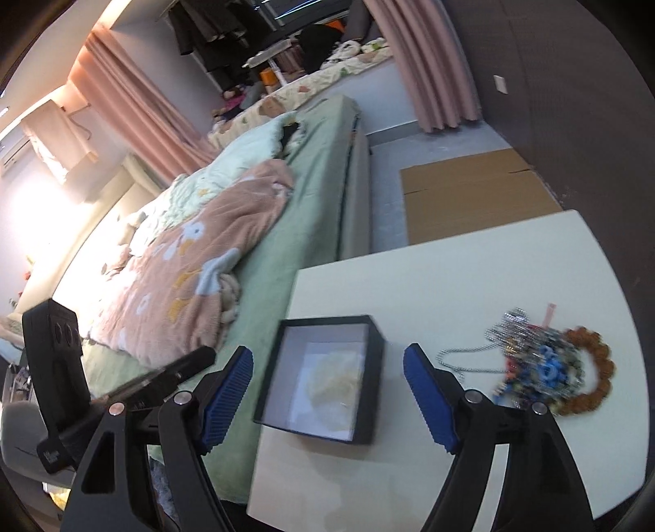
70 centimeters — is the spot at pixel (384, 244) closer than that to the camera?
no
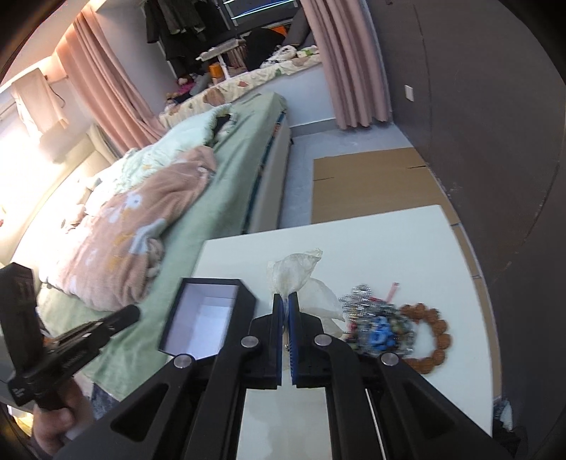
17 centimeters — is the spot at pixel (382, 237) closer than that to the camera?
no
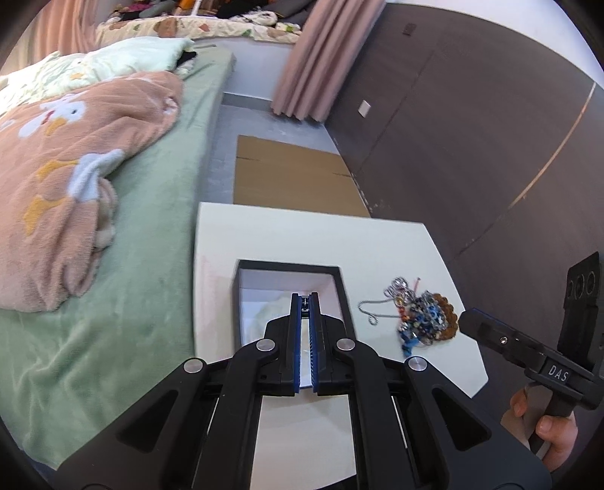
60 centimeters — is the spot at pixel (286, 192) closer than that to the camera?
no
